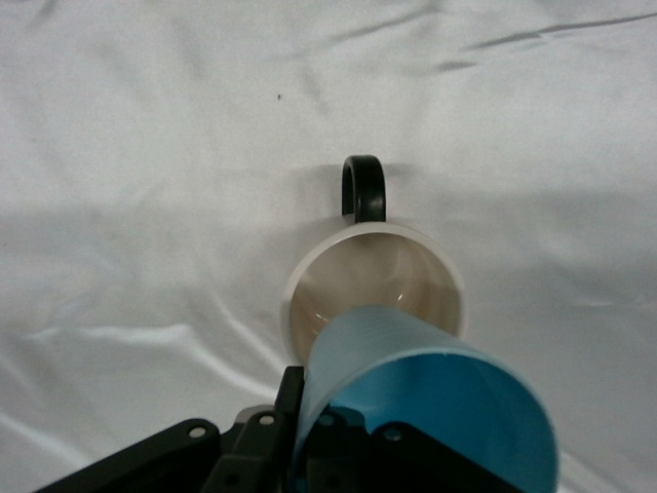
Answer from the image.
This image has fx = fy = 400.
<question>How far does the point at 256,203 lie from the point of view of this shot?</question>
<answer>10.4 in.</answer>
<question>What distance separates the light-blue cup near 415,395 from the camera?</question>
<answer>7.6 in.</answer>
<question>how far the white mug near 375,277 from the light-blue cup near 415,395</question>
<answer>3.9 in.</answer>
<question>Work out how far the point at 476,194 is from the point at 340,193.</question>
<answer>3.8 in.</answer>
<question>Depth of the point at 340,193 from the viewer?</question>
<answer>10.5 in.</answer>
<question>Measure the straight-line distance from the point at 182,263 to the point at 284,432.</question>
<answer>7.2 in.</answer>
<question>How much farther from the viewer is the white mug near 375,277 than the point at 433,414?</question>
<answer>3.6 in.</answer>
